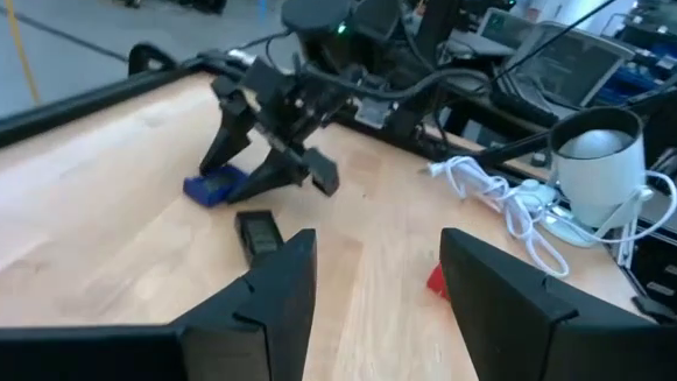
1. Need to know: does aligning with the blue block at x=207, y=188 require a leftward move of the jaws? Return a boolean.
true
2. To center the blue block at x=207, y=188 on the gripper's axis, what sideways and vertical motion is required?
Go 6in to the left and 3in down.
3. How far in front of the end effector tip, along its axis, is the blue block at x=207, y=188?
About 10in, forward only.
